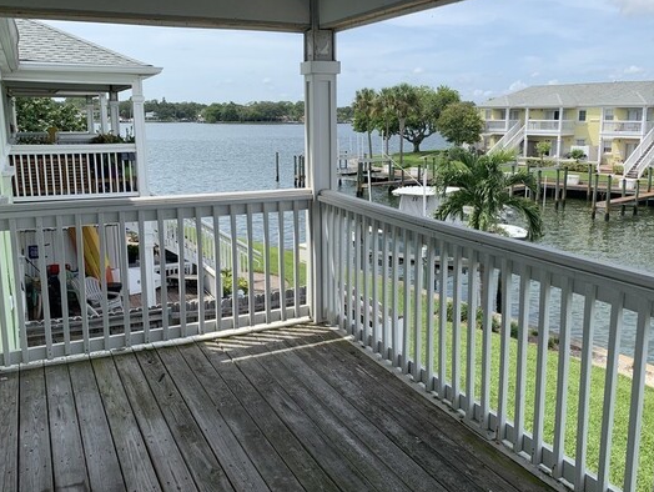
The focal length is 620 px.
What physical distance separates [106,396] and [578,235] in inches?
153

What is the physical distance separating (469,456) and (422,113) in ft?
16.3

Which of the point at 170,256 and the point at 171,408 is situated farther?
the point at 170,256

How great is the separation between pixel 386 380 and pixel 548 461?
1.12 m

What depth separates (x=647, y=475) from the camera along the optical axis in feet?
13.2

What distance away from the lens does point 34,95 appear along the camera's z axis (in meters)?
12.0

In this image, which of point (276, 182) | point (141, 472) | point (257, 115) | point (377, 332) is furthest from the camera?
point (276, 182)

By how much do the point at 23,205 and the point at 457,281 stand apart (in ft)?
8.25

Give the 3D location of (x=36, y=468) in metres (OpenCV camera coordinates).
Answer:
(-1.23, 0.94, 2.69)

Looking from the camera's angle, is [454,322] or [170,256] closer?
[454,322]

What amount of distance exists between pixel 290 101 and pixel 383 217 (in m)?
1.82

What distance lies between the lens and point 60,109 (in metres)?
19.3

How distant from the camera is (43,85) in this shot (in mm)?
9410

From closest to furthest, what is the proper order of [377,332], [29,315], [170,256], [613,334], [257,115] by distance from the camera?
[613,334], [377,332], [257,115], [29,315], [170,256]

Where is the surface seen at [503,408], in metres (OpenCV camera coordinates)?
(0.81, 0.75, 2.82)

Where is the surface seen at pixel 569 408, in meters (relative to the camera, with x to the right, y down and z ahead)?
(2.26, 1.51, 5.69)

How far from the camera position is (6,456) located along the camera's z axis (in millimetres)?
2789

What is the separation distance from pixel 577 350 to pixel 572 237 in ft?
18.6

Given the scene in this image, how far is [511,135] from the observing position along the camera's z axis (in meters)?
5.85

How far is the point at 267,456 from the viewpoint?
2752mm

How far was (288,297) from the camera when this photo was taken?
516 cm

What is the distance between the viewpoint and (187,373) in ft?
12.0

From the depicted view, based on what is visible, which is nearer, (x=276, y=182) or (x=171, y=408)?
(x=171, y=408)
